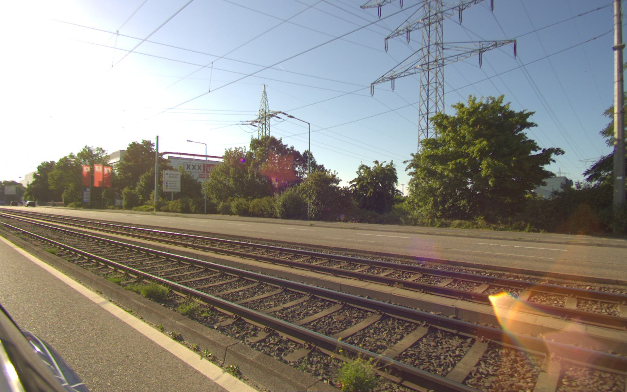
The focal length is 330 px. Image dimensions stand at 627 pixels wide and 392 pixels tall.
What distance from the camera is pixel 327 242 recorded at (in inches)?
501

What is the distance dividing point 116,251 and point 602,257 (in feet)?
49.9

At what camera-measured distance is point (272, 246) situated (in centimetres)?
1162

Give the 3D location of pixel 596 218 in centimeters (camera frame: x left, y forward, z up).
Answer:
(-1416, 1600, -111)

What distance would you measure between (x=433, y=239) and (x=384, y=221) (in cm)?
830

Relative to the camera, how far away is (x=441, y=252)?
33.6ft

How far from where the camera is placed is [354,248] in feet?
36.3

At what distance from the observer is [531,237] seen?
15.7m

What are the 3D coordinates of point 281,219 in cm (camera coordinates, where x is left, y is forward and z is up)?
(248, 3016, -216)

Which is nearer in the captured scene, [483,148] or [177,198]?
[483,148]

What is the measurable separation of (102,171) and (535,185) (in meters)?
74.9

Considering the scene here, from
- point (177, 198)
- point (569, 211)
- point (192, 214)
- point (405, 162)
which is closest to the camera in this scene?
point (569, 211)

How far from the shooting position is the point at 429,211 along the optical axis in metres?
21.9

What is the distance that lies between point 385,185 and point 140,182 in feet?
154

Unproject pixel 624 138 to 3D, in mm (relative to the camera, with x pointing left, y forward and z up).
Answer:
(-15220, 15705, 2651)

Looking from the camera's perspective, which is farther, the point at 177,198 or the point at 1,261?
the point at 177,198

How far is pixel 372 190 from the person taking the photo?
34.0m

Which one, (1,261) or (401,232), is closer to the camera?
(1,261)

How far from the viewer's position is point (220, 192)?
45.7 m

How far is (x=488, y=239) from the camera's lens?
53.1 ft

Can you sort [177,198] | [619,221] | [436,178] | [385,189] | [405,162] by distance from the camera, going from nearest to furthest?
[619,221], [436,178], [405,162], [385,189], [177,198]

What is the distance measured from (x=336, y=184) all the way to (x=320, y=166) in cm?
1767

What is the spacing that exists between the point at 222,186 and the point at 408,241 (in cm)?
3692
